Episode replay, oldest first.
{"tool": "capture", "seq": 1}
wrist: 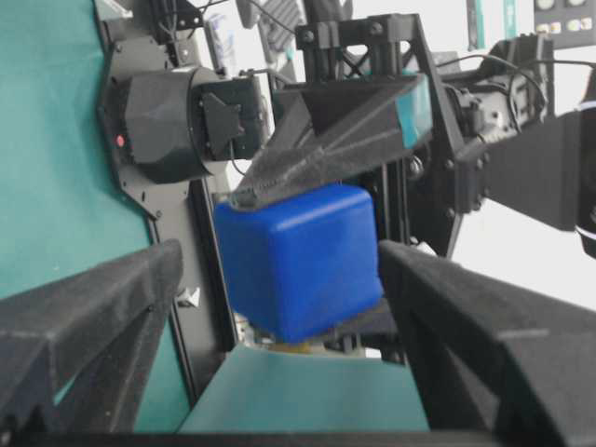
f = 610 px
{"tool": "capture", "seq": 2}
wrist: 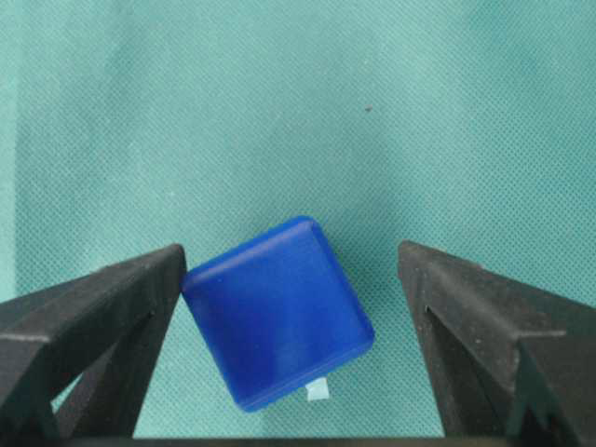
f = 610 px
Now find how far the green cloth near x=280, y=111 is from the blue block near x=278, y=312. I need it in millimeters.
74
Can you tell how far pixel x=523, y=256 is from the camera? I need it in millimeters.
194
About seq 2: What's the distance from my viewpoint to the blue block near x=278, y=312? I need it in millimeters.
148
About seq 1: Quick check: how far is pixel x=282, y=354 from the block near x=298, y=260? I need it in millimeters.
640
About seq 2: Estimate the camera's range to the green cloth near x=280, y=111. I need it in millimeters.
193
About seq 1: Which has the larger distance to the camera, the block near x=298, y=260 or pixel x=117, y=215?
pixel x=117, y=215
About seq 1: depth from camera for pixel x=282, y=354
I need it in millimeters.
796
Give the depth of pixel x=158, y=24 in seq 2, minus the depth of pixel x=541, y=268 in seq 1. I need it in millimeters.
-1938
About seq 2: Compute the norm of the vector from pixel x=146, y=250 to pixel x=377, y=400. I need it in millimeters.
85
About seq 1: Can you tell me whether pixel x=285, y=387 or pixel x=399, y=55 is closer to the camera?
pixel x=399, y=55
